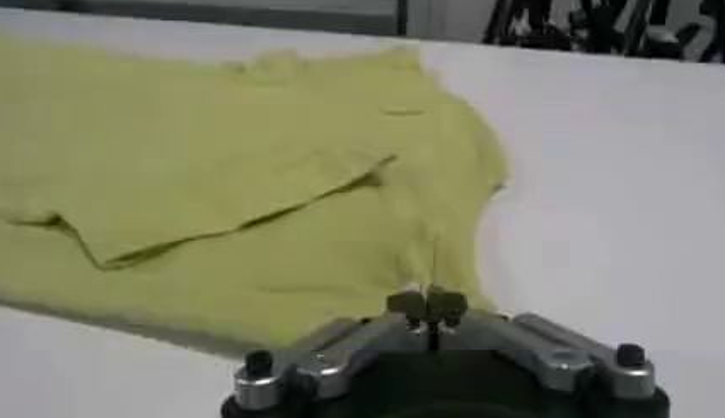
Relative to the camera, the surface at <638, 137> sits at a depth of 39.2 cm.
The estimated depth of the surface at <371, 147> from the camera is 37.2 cm.
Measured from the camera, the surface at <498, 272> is 27.0 cm away.
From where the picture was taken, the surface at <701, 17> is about 116.8 cm away.
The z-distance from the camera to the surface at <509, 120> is 41.7 cm.
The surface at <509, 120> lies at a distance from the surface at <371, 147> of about 11.7 cm.
